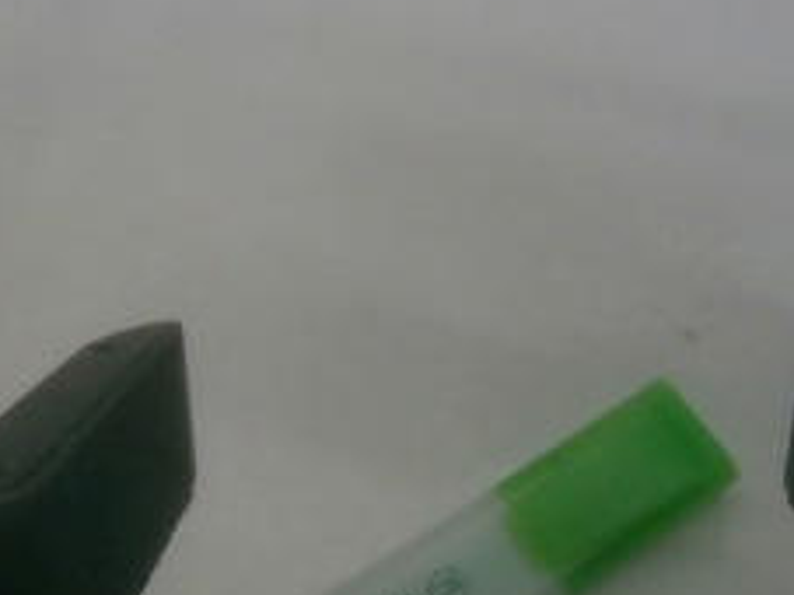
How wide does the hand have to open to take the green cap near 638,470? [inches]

0.9 in

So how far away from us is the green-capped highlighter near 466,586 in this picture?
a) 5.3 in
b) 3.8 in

a

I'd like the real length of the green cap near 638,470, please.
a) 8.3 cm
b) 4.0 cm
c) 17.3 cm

b

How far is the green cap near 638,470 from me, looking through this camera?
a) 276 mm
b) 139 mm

b

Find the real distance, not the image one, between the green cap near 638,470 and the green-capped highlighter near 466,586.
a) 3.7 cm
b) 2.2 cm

a

